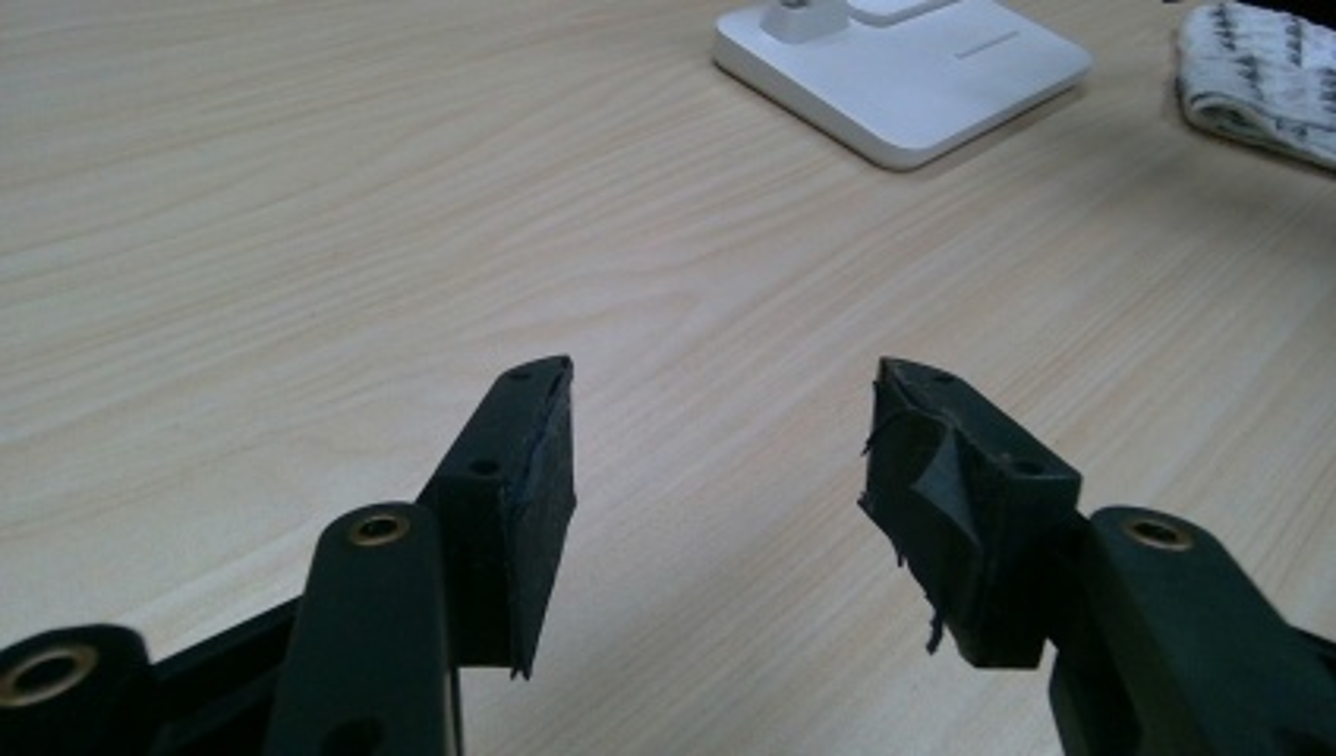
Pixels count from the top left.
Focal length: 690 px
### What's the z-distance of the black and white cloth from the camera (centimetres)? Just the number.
35.1

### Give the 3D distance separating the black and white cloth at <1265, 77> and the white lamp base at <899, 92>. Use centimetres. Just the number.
21.7

